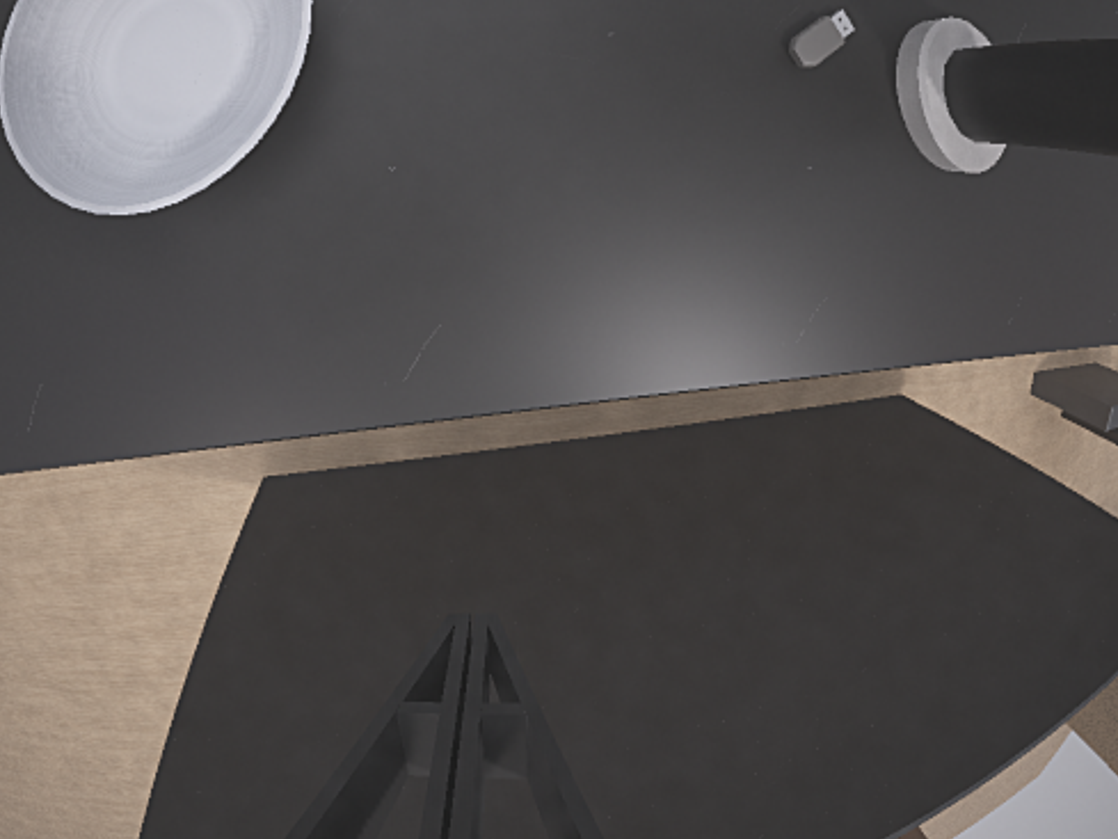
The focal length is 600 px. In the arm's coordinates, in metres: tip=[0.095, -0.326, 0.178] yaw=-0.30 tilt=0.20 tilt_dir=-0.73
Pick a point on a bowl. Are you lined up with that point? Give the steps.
Bowl: at (154, 46)
Where the gripper would land: (432, 388)
Offset right in the image ≈ -0.109 m
Offset up in the image ≈ 0.159 m
Image right, in the arm's axes = (cos(yaw), sin(yaw)) = (cos(-0.30), sin(-0.30)) = (0.955, -0.296)
Image up, in the arm's axes = (-sin(yaw), cos(yaw)) = (0.296, 0.955)
Move = offset right × image right + offset up × image up = -0.109 × (0.955, -0.296) + 0.159 × (0.296, 0.955) = (-0.057, 0.184) m
Goal = tip + move = (0.095, -0.326) + (-0.057, 0.184) = (0.038, -0.142) m
Length of the move = √((-0.057)² + 0.184²) = 0.193 m
Lined up (within 0.02 m)? 0.193 ≥ 0.02, so no
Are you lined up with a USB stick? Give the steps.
USB stick: at (819, 40)
Where the gripper would land: (432, 388)
Offset right in the image ≈ 0.184 m
Offset up in the image ≈ 0.165 m
Image right, in the arm's axes = (cos(yaw), sin(yaw)) = (cos(-0.30), sin(-0.30)) = (0.955, -0.296)
Image up, in the arm's axes = (-sin(yaw), cos(yaw)) = (0.296, 0.955)
Move = offset right × image right + offset up × image up = 0.184 × (0.955, -0.296) + 0.165 × (0.296, 0.955) = (0.225, 0.103) m
Goal = tip + move = (0.095, -0.326) + (0.225, 0.103) = (0.320, -0.223) m
Length of the move = √(0.225² + 0.103²) = 0.247 m
Lined up (within 0.02 m)? 0.247 ≥ 0.02, so no
